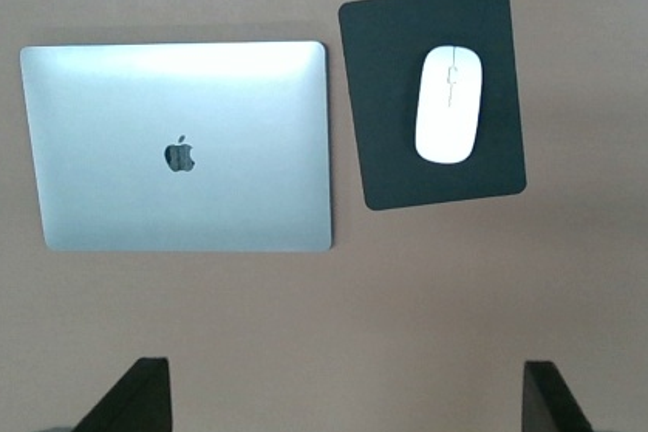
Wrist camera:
Suppose someone at the camera is told the silver laptop is rightward of the white mouse. Were they told the truth?
[A] no
[B] yes
=> [A]
Which would leave less of the scene visible when the robot holds it up to its camera, the silver laptop or the white mouse?
[A] the silver laptop
[B] the white mouse
=> [A]
Sweeping your eyes across the image from left to right, which do you reach first, the white mouse or the silver laptop?
[A] the silver laptop
[B] the white mouse
=> [A]
Photographed from the same distance, which would take up more pixels in the image, the silver laptop or the white mouse?
[A] the white mouse
[B] the silver laptop
=> [B]
